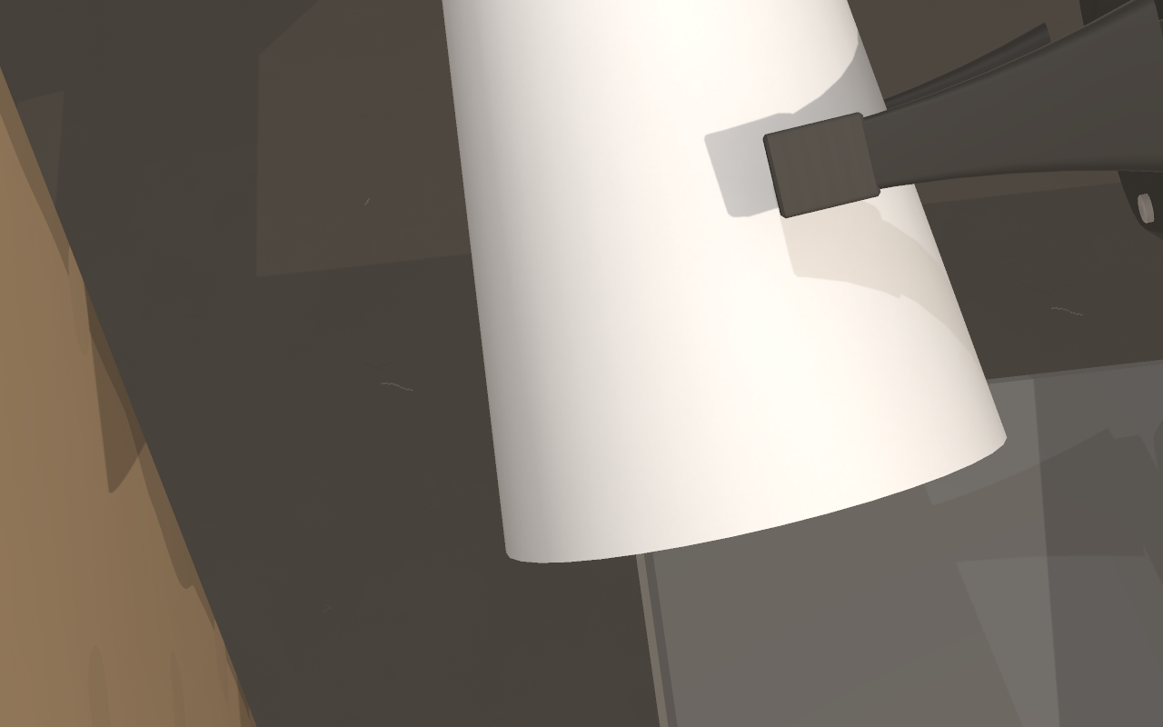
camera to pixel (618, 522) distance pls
Its depth is about 41.8 centimeters.

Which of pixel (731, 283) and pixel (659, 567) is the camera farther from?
Probably pixel (659, 567).

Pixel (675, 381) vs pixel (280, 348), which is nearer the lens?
Pixel (675, 381), I think.

